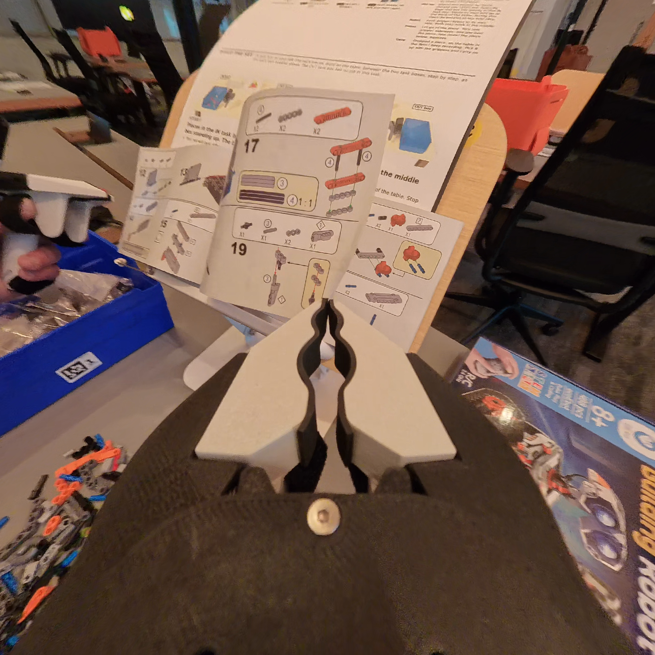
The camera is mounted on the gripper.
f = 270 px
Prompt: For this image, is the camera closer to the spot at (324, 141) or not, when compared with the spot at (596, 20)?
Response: Yes.

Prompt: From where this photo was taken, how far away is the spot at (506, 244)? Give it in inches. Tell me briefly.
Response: About 39.4 inches from the camera.

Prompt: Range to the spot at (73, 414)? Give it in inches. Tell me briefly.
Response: 14.0 inches.

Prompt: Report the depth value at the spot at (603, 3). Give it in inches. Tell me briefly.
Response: I'd estimate 115.4 inches.

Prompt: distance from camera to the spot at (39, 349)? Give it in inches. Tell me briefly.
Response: 12.3 inches.

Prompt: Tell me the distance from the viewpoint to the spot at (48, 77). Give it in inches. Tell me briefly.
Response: Roughly 146.9 inches from the viewpoint.

